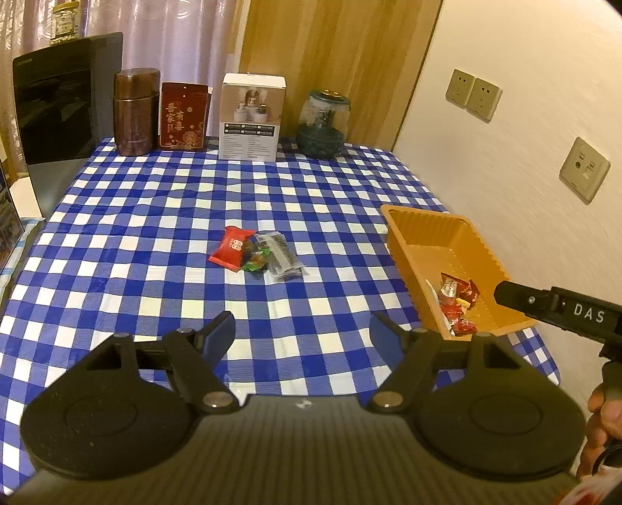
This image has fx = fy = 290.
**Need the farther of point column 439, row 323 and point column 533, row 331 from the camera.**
point column 533, row 331

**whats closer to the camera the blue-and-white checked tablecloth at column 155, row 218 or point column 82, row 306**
point column 82, row 306

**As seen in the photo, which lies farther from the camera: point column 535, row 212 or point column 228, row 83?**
point column 228, row 83

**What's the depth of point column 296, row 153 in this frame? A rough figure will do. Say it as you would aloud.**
seven hundred twenty-seven millimetres

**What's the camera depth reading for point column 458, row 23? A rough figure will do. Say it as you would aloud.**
five hundred twenty-two millimetres

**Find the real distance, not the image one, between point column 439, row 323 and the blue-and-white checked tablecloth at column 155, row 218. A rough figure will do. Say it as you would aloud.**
four hundred fifty-five millimetres

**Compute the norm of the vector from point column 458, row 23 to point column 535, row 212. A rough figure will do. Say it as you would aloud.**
five hundred forty-three millimetres

